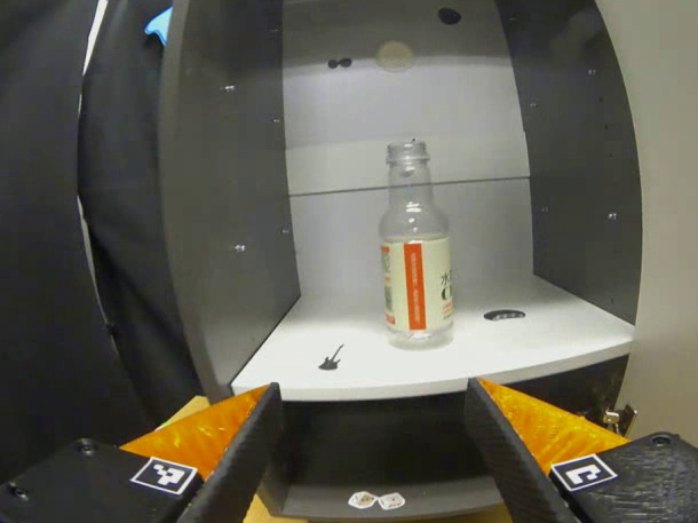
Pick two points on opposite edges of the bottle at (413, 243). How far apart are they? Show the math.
Actual span ≈ 5.6 cm
Opposite edges: (380, 246), (449, 241)
Span in the image = √((449 − 380)² + (246 − 241)²) = 69 px
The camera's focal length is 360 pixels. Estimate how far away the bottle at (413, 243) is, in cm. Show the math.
Distance from the camera = focal length × actual span / span in the image = 360 × 5.6 / 69 = 29.2 cm
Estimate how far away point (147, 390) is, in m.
0.70
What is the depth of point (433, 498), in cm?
26.7
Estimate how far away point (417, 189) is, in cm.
29.5
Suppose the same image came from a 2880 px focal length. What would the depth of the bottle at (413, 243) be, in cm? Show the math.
Distance from the camera = focal length × actual span / span in the image = 2880 × 5.6 / 69 = 233.7 cm
